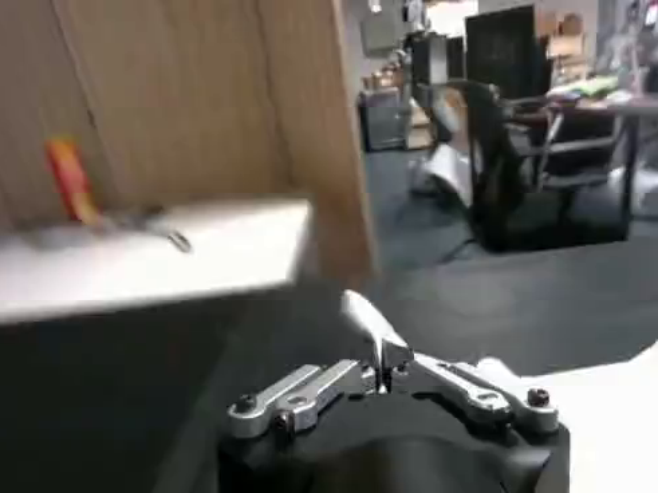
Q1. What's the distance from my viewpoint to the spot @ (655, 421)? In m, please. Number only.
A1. 0.29

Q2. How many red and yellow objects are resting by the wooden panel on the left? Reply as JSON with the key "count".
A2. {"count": 1}

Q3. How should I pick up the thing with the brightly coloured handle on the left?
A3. Grip it by its coloured handle and keep clear of the metal end, in case it is sharp.

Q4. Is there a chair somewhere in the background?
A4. Yes, there is a dark chair in the background on the right.

